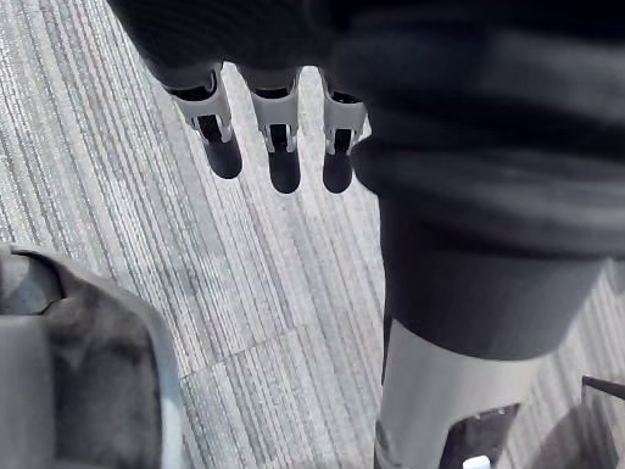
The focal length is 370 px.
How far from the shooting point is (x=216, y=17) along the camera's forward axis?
0.072m

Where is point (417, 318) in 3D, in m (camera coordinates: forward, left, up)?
(0.065, -0.019, -0.015)

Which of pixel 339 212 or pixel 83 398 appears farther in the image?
pixel 339 212

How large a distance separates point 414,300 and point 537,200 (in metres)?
0.026

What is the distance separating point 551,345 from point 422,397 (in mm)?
26

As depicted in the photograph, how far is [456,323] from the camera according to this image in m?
0.061

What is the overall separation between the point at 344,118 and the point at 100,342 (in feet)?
0.338

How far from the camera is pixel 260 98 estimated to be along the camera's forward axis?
0.480ft

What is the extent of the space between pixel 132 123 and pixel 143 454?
13.83 inches

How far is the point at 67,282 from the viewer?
3.70 inches

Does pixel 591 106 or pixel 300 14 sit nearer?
pixel 591 106

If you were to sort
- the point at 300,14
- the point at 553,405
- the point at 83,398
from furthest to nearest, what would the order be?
the point at 553,405
the point at 83,398
the point at 300,14

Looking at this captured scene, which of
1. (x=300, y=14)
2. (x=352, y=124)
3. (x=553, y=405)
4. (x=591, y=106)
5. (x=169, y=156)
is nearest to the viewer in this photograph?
(x=591, y=106)

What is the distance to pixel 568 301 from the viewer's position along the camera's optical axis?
2.33 inches

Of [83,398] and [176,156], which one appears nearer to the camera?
[83,398]

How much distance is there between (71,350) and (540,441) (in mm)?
746

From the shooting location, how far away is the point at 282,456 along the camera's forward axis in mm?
363

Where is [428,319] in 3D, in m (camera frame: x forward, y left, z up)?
(0.063, -0.021, -0.015)

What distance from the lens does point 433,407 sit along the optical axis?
6.9cm

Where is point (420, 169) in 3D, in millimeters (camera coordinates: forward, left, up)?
(54, -16, 10)

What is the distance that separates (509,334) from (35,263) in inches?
4.20

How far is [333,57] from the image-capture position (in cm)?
6.7

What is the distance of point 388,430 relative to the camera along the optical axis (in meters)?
0.080
